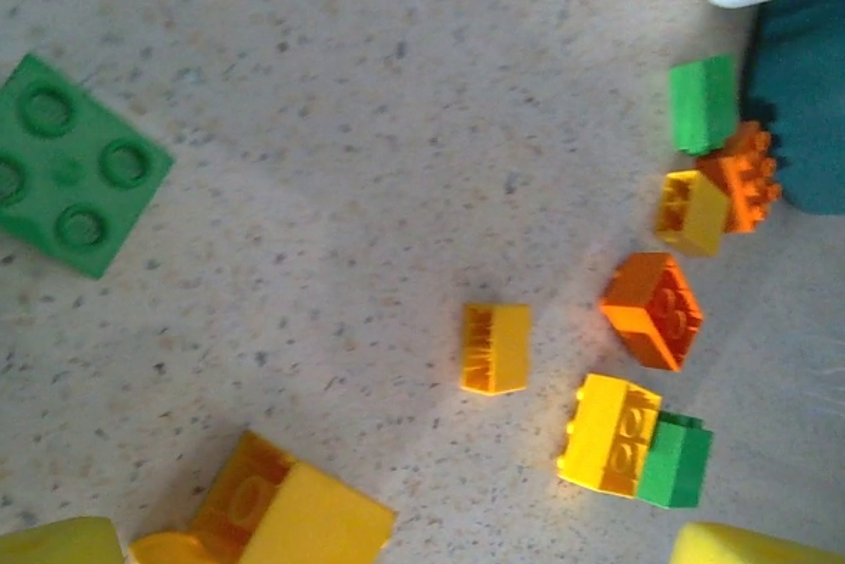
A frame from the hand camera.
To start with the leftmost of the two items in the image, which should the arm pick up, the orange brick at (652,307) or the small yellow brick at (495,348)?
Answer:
the small yellow brick
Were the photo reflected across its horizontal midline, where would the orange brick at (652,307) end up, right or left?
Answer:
right
